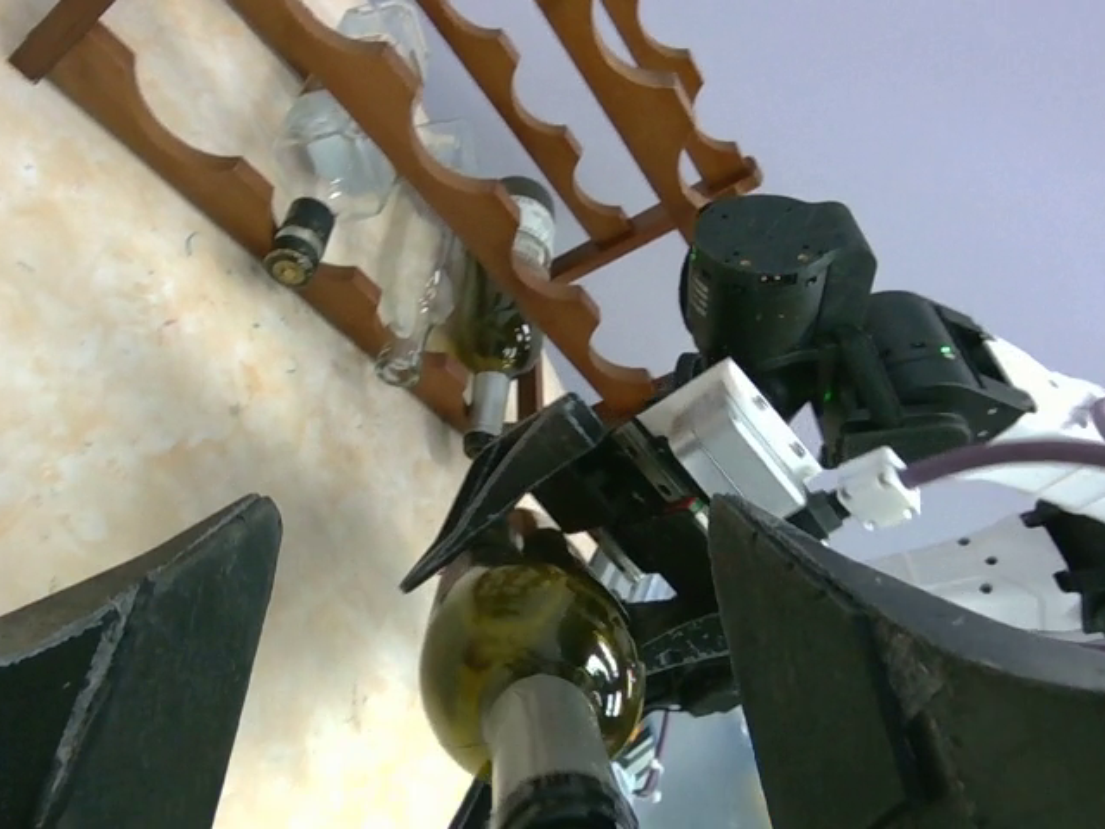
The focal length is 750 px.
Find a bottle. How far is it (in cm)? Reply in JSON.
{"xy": [530, 681], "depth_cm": 20.2}
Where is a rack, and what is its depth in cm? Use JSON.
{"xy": [73, 52], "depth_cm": 36.6}
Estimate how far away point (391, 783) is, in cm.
39.9
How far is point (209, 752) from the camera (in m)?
0.11
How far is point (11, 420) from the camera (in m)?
0.30
